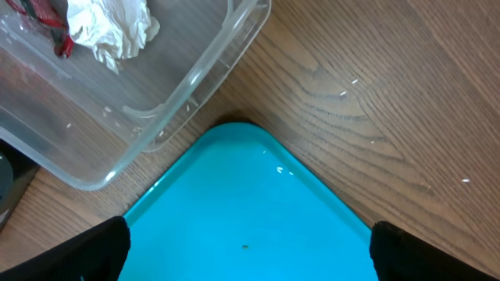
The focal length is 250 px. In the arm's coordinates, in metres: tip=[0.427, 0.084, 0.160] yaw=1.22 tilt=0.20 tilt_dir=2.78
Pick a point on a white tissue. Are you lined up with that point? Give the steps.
White tissue: at (113, 26)
Spot straight below the gripper: (250, 134)
Offset right in the picture ≈ -0.103 m
Offset up in the picture ≈ 0.091 m
Picture right, in the arm's axes = (cos(yaw), sin(yaw)) = (cos(1.22), sin(1.22)) = (0.344, 0.939)
Picture up, in the arm's axes = (-sin(yaw), cos(yaw)) = (-0.939, 0.344)
Move = offset right * picture right + offset up * picture up = -0.103 * (0.344, 0.939) + 0.091 * (-0.939, 0.344) = (-0.121, -0.065) m
Goal = tip + move = (0.427, 0.084) + (-0.121, -0.065) = (0.306, 0.019) m
Distance to move = sqrt((-0.121)^2 + (-0.065)^2) = 0.137 m
Lined up (within 0.02 m)? 0.137 >= 0.02, so no
